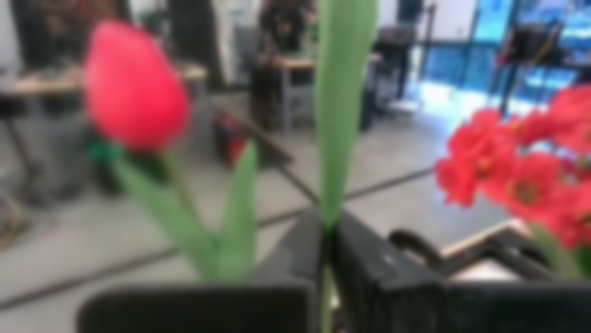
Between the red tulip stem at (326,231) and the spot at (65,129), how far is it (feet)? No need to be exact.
Around 9 ft.

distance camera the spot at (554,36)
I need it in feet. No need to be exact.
I'd say 10 ft.

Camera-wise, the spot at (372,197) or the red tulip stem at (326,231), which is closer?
The nearer one is the red tulip stem at (326,231).

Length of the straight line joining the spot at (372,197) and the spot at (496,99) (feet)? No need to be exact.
10 ft

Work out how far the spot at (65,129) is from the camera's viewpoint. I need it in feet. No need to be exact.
Roughly 7 ft.

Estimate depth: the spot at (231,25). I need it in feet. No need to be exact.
About 15 ft.

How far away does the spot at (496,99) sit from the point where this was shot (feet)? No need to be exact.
That's 14 ft.

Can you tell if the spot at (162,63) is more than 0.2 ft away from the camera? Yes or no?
yes

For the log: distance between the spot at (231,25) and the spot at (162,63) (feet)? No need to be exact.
About 16 ft apart.

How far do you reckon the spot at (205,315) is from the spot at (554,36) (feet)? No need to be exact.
Estimated: 14 ft.

